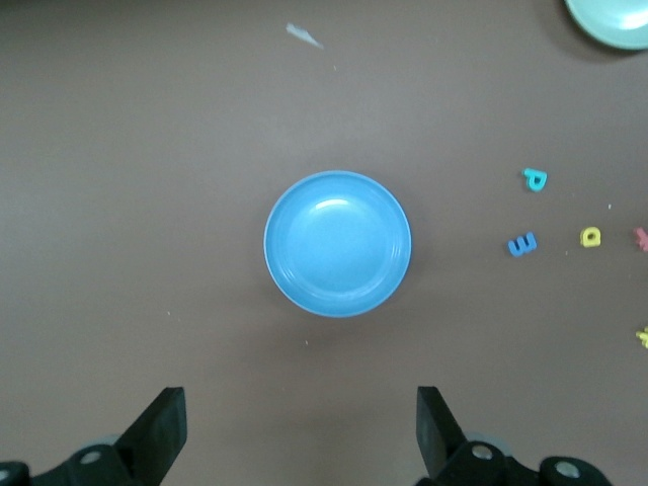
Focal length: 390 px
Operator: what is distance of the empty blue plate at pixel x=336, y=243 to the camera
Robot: ~544 millimetres.
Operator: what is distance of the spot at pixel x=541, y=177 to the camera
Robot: ~527 millimetres.
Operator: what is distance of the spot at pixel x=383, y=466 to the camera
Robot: ~599 millimetres.
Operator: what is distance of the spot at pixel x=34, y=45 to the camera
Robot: ~523 millimetres.
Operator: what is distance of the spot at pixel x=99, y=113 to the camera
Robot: ~533 millimetres.
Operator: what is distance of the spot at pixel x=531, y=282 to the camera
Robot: ~553 millimetres.
